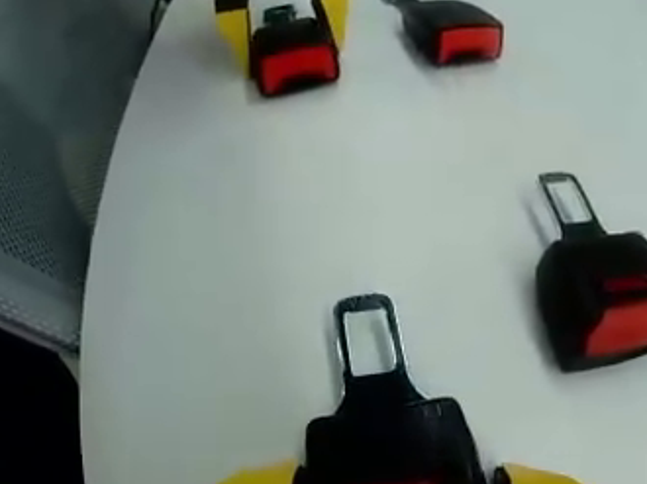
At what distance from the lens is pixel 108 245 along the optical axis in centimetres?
19.5

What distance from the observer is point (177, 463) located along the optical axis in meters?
0.128

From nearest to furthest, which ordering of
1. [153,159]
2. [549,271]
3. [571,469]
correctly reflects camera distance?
[571,469] < [549,271] < [153,159]

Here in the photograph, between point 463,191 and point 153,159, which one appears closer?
point 463,191

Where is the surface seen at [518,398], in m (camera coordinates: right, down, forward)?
(0.068, 0.055, 0.127)

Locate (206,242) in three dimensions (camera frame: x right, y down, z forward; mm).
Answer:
(-54, -1, 187)

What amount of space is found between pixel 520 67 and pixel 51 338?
1.091ft

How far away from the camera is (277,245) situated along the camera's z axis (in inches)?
7.10

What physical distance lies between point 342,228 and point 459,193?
0.192ft

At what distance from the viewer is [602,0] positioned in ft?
1.178

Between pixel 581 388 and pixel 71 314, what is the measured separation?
235 millimetres

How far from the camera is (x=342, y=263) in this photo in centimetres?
17.1

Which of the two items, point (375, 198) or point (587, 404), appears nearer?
point (587, 404)

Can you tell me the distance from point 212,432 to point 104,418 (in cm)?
5.0

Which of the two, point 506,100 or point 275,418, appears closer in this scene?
point 275,418

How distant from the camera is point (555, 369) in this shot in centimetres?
13.1

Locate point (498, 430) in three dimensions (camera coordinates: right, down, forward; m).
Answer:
(0.059, 0.064, 0.122)

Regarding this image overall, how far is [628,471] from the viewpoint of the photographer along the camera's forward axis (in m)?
0.102

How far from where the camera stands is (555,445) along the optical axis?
0.376ft

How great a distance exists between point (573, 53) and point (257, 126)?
26.0 cm

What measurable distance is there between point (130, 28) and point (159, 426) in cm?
40.6

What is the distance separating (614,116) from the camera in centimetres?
22.2

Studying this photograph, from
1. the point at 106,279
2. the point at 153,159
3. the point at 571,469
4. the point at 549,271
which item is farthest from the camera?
the point at 153,159
